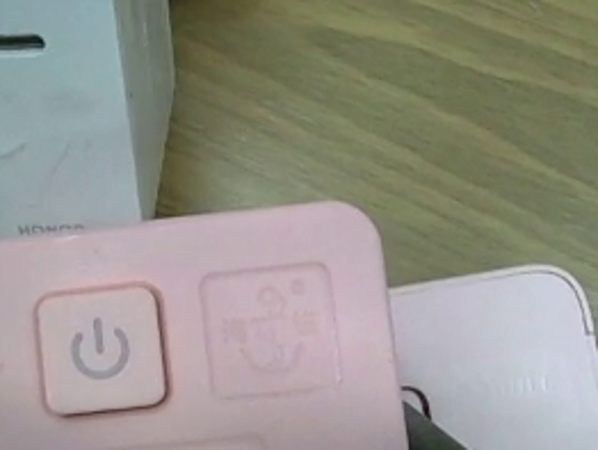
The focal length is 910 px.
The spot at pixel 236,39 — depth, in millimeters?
181 millimetres
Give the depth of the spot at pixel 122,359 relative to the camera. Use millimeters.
91 millimetres
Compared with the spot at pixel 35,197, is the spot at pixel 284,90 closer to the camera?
no
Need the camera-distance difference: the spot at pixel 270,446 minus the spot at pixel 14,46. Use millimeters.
-31 millimetres
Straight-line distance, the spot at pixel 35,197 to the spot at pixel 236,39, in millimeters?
62 millimetres
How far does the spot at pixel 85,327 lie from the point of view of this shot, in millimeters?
92 millimetres
